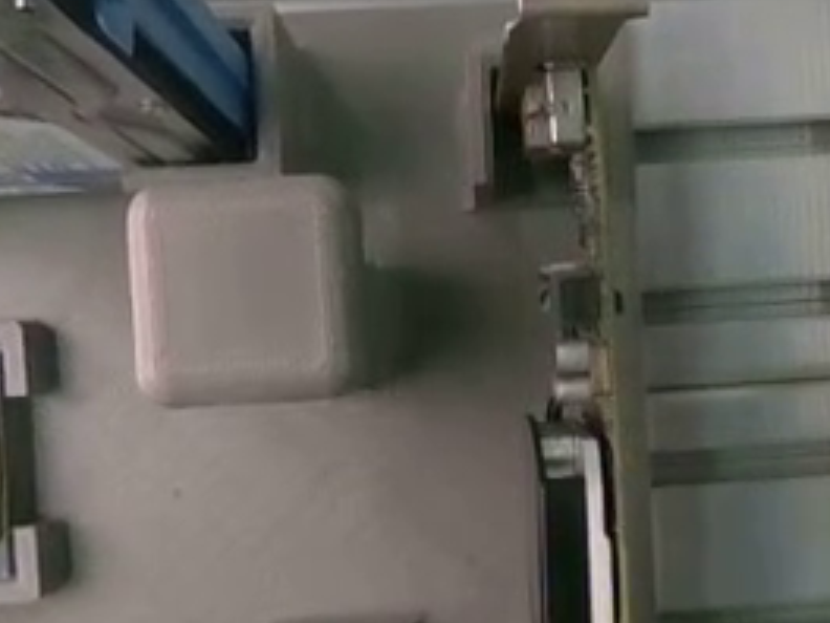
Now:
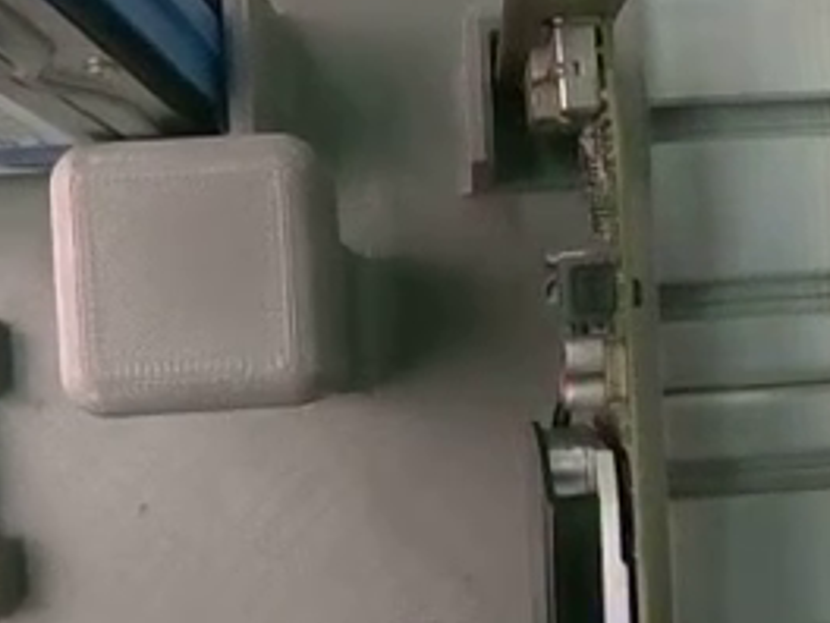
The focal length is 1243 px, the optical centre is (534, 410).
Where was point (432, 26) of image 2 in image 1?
[437, 60]
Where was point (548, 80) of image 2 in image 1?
[541, 114]
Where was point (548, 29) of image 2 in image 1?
[541, 73]
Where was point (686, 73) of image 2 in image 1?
[667, 100]
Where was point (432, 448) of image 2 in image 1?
[438, 440]
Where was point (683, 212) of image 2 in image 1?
[666, 226]
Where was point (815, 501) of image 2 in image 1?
[786, 489]
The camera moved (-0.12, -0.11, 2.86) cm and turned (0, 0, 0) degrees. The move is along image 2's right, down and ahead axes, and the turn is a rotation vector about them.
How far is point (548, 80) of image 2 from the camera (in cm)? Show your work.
In image 1: (541, 114)
Lens distortion: small
Corrected for the turn = (541, 114) rotated by (0, 0, 0) degrees = (541, 114)
Shift in y = 114 - 80 = 34 px
Pixels from centre = 114 - 410 = -296 px
Depth = (focal length * move down - pixels from centre * move ahead) / shift = (1243 * (-0.11) - (-296) * 2.86) / 34 = (-136.73 - (-846.56)) / 34 = 709.83 / 34 = 20.9 cm
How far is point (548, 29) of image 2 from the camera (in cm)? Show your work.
In image 1: (541, 73)
Lens distortion: small
Corrected for the turn = (541, 73) rotated by (0, 0, 0) degrees = (541, 73)
Shift in y = 73 - 29 = 44 px
Pixels from centre = 73 - 410 = -337 px
Depth = (focal length * move down - pixels from centre * move ahead) / shift = (1243 * (-0.11) - (-337) * 2.86) / 44 = (-136.73 - (-963.82)) / 44 = 827.09 / 44 = 18.8 cm
